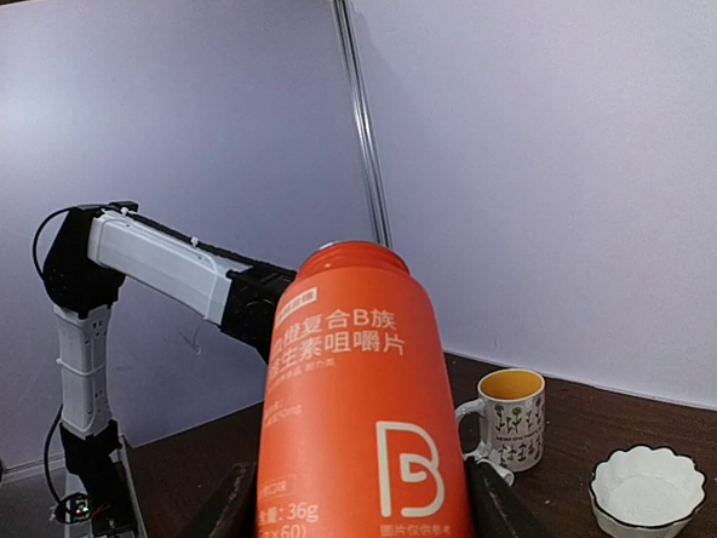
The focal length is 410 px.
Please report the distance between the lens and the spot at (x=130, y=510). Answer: Approx. 462 mm.
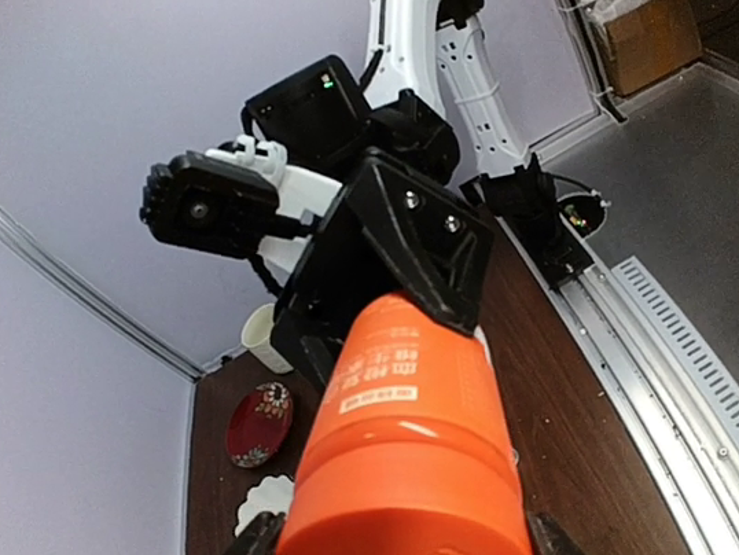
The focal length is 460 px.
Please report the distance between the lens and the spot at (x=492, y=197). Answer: Approx. 564 mm.
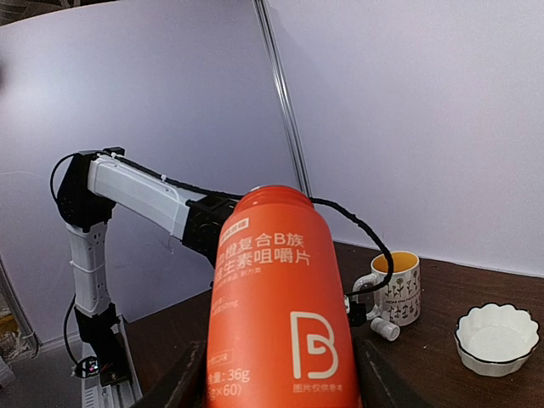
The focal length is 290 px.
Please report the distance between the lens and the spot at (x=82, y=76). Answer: Approx. 618 mm.
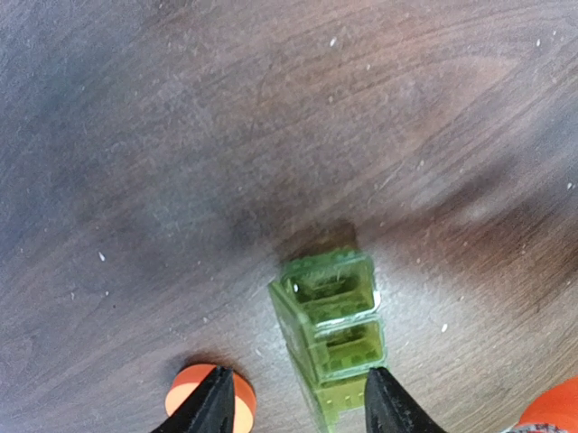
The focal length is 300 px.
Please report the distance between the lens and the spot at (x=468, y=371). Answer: Approx. 161 mm.
